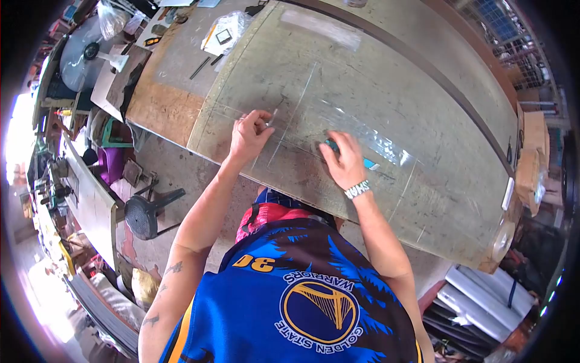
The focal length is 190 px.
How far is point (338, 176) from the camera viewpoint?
389 millimetres

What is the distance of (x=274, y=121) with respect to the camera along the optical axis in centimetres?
46.5

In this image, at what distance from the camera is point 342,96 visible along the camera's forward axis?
45.7cm

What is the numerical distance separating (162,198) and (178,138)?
1224 millimetres

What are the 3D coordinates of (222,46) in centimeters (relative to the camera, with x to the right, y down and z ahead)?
(-22.0, -41.1, 44.0)

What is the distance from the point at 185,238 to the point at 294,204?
0.403 m

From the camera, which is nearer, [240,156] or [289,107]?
[240,156]

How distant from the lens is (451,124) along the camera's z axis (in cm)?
46.3

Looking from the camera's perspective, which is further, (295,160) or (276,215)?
(276,215)

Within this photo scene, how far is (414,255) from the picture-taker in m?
1.413

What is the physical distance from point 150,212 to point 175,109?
866 millimetres

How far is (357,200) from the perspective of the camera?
0.375m

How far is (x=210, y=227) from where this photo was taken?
0.344 meters

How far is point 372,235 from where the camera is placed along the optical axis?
0.358 meters

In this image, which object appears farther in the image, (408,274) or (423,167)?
(423,167)

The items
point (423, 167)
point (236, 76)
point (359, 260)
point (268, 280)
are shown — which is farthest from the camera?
point (423, 167)

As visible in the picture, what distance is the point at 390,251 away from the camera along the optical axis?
332mm

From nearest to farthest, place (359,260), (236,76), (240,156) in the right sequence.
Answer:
(359,260), (240,156), (236,76)

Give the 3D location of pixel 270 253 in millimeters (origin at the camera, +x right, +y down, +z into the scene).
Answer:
(-40, 130, 306)

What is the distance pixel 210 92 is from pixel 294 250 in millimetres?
458

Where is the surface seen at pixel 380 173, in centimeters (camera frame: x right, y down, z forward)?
(24.6, -1.6, 48.8)

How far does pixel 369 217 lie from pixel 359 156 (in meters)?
0.130

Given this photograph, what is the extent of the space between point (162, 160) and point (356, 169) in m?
1.550
